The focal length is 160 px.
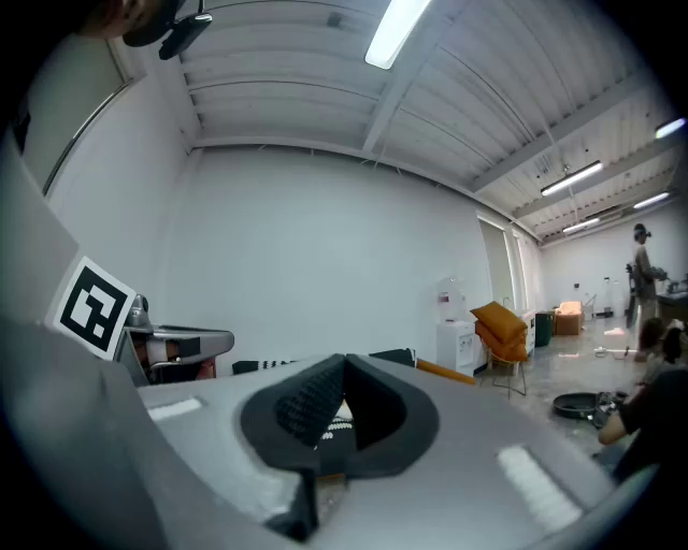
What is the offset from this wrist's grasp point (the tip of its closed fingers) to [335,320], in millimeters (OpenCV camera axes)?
(-73, 329, 1199)

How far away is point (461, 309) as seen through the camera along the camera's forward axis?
57.89 inches

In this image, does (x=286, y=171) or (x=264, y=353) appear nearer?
(x=264, y=353)

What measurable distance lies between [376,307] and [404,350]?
0.497 m

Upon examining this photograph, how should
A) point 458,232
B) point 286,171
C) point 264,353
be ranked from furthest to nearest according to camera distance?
point 458,232, point 286,171, point 264,353

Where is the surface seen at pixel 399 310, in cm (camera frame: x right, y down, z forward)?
(50.9, 35.2, 149.1)

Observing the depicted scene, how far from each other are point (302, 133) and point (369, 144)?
0.698 m

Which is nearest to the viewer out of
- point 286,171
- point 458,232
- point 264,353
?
point 264,353

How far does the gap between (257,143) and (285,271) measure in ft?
4.558

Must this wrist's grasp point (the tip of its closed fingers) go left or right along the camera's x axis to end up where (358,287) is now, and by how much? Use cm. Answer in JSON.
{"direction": "right", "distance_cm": 11.8}

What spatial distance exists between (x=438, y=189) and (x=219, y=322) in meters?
2.968

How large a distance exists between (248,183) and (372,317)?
1.705 metres

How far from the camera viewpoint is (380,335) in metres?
1.390

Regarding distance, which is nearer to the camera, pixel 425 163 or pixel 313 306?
pixel 313 306

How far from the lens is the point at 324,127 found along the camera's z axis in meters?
1.345

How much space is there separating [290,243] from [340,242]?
0.431 meters

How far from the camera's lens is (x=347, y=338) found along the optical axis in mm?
1304

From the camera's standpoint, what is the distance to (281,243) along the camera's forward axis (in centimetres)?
129.8

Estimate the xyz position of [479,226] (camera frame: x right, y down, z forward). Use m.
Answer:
(2.239, -0.801, 2.222)

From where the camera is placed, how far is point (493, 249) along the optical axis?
88.83 inches

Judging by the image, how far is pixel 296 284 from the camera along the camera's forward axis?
4.176 ft

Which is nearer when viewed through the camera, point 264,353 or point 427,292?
point 264,353

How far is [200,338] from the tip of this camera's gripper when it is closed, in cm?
14.9

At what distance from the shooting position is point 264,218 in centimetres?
129.7

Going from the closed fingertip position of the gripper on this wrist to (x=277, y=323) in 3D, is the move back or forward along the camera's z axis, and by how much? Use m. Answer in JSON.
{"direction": "forward", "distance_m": 1.065}

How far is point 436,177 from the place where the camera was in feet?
6.046

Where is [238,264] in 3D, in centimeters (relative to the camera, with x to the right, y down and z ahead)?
(-85.6, -7.4, 116.6)
